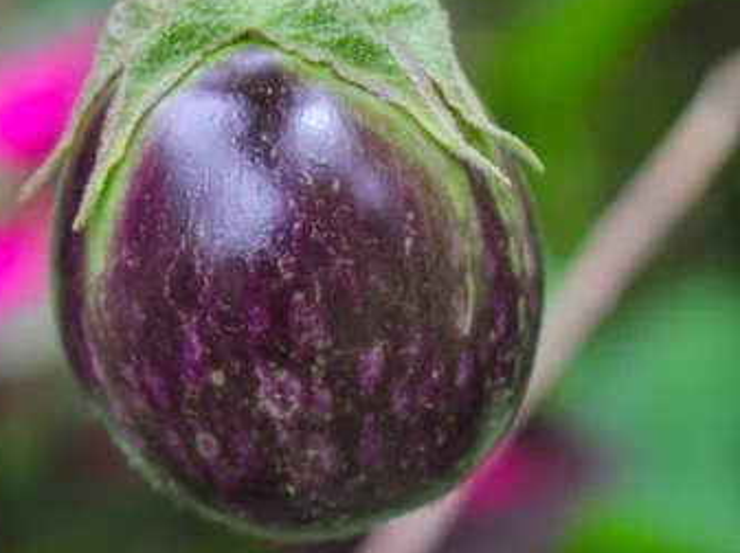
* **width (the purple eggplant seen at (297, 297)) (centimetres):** 5
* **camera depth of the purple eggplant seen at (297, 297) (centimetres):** 28
